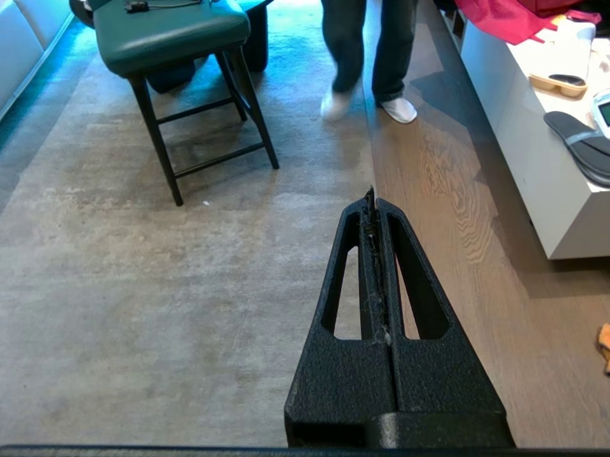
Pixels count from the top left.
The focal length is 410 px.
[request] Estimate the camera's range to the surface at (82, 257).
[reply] 150.6 centimeters
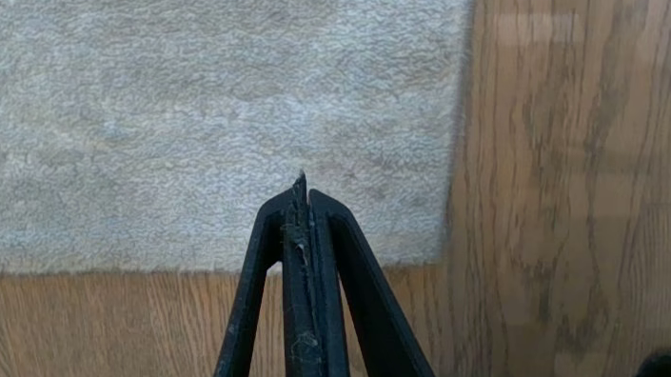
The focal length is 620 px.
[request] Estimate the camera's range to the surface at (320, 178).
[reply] 45.0 centimeters
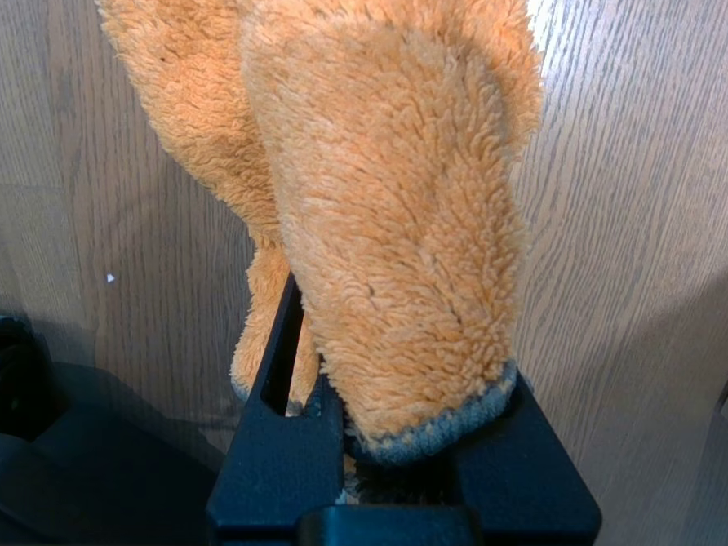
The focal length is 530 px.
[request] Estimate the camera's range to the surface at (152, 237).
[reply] 45.0 centimeters
